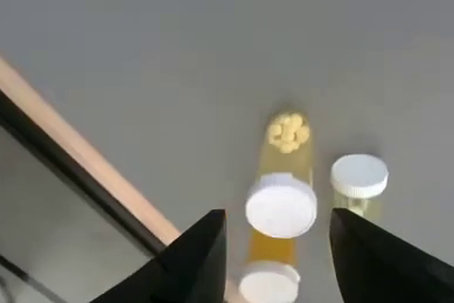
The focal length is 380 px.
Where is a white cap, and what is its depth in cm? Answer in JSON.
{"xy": [283, 204], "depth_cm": 13.6}
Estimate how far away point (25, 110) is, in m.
0.203
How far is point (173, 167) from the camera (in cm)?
21.1
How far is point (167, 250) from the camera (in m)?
0.078
